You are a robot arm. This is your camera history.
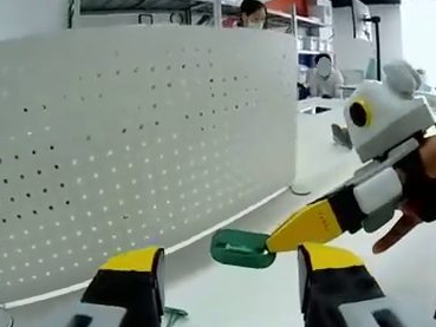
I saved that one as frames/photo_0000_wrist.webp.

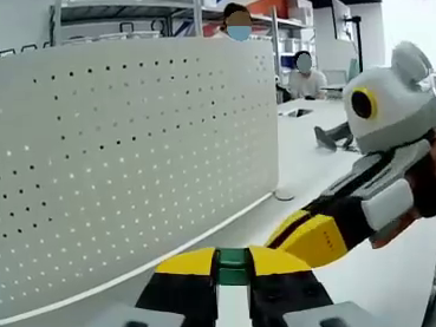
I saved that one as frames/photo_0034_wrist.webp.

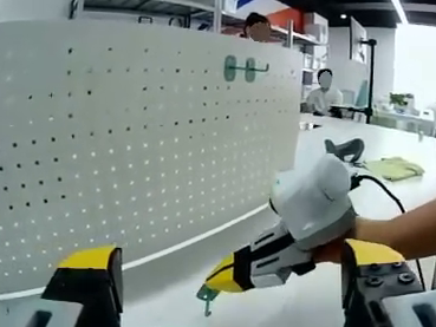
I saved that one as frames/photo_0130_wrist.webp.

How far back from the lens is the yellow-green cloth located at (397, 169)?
It's roughly 77.9 cm from the lens.
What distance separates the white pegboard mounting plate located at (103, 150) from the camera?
Close to 30.3 cm.
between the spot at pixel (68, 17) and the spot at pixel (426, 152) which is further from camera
The spot at pixel (68, 17), I'd say.
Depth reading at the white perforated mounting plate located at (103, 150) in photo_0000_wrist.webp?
The camera is 31.2 cm from the white perforated mounting plate located at (103, 150) in photo_0000_wrist.webp.
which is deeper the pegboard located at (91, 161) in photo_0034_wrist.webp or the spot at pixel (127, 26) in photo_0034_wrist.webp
The spot at pixel (127, 26) in photo_0034_wrist.webp is the more distant one.
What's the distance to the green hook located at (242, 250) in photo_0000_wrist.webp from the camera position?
I'd say 15.9 cm.
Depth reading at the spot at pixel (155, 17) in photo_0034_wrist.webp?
Close to 258.6 cm.
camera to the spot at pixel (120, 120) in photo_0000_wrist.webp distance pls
The camera is 31.7 cm from the spot at pixel (120, 120) in photo_0000_wrist.webp.
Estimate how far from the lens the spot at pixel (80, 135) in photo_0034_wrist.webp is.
About 29.3 cm from the camera.
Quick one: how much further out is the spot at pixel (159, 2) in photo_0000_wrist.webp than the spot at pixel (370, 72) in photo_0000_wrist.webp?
By about 49.6 cm.
